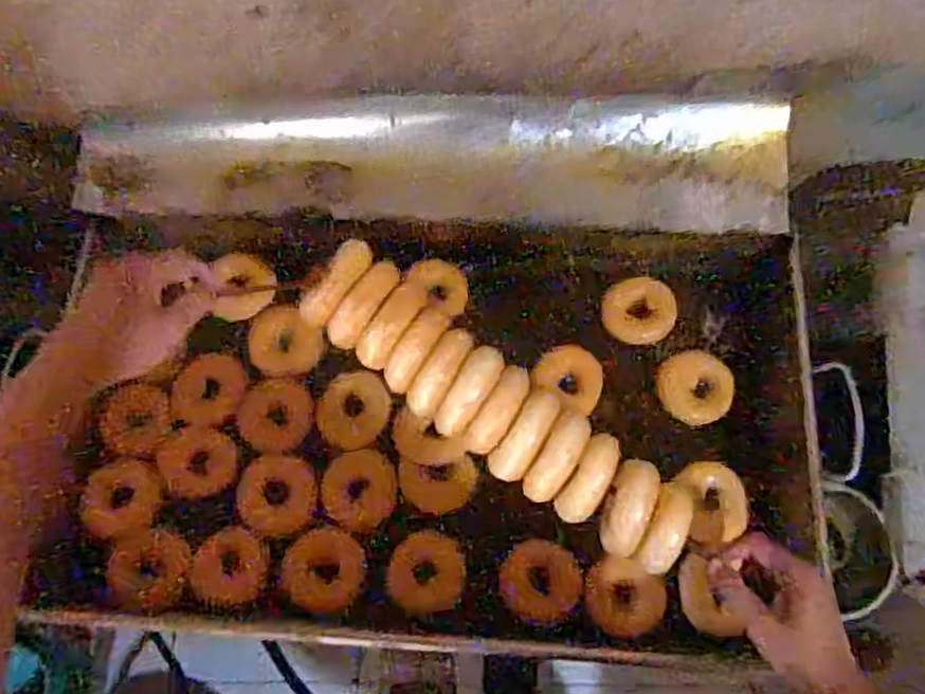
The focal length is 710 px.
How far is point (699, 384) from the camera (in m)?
0.846
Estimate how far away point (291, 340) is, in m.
0.901
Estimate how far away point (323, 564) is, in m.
0.805
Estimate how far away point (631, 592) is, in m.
0.776
